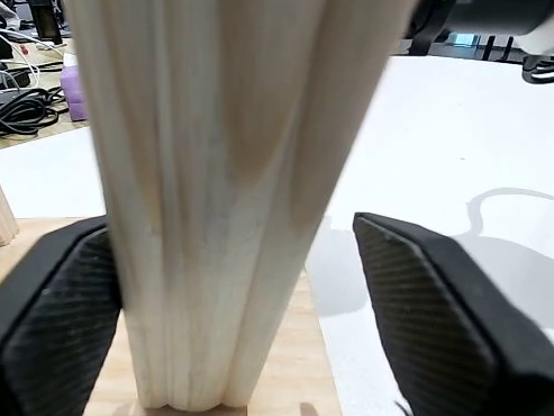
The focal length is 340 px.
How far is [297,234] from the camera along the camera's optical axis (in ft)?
0.233

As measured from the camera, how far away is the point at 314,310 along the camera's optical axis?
0.149 meters

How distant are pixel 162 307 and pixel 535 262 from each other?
0.234 m

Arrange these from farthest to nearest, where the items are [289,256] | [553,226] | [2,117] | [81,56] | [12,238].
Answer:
[2,117] > [553,226] > [12,238] > [289,256] > [81,56]

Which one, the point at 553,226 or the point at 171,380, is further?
the point at 553,226

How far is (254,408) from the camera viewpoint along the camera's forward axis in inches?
4.47

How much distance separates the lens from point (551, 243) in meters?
0.239

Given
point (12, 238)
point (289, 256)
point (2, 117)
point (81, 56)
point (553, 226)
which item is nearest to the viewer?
point (81, 56)

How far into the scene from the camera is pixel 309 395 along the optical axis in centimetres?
11.9

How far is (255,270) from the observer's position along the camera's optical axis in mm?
74

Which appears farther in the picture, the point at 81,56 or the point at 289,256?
the point at 289,256

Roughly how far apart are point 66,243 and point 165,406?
70 millimetres

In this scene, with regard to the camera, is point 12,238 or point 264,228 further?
point 12,238

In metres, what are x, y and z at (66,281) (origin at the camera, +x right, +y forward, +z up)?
(-0.039, 0.060, -0.014)

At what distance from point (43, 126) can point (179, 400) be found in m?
0.459

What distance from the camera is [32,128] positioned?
1.358ft

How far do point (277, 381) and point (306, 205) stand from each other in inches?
3.29

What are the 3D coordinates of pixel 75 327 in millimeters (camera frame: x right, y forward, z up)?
(-38, 62, -23)

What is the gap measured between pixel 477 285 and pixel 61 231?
8.2 centimetres

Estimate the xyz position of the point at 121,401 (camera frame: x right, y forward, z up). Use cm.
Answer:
(-4.9, 10.4, -6.2)

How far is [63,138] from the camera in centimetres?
37.8

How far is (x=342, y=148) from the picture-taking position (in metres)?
0.063

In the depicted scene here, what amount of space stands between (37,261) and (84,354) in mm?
21
